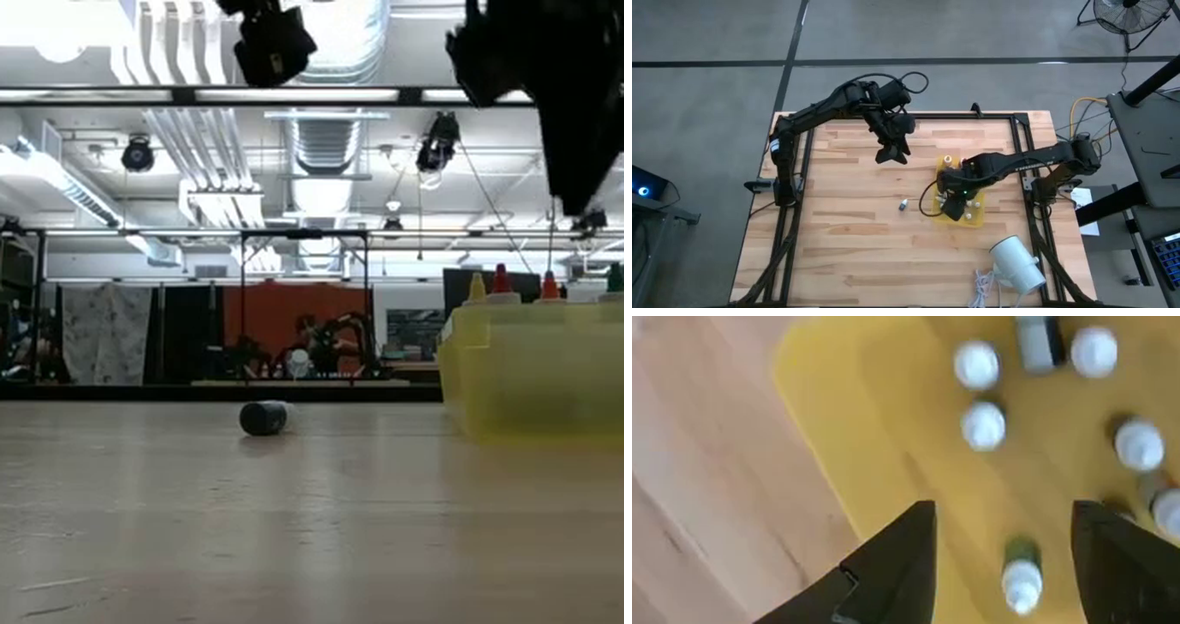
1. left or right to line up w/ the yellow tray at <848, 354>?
Left
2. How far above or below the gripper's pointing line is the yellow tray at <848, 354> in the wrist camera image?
1.1 cm up
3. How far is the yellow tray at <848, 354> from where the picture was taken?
Approximately 23.9 cm
